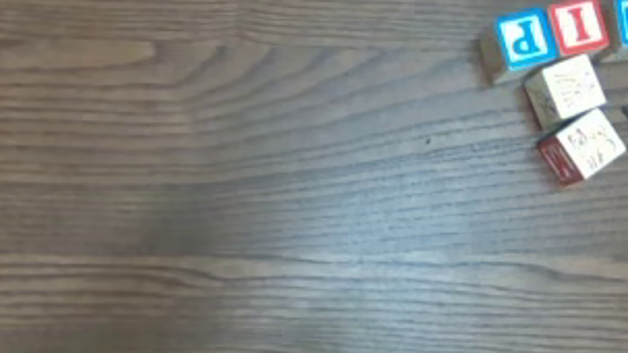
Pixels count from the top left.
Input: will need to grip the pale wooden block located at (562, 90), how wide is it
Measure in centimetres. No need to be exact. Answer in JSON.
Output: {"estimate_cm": 4}
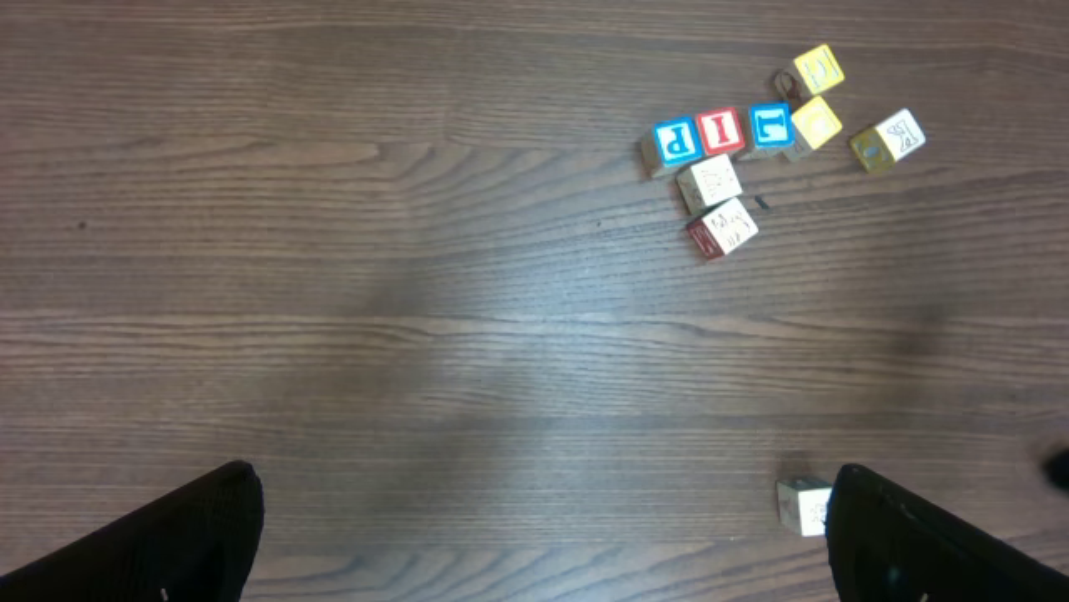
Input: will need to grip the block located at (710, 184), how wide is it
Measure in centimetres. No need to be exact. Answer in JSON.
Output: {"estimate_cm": 4}
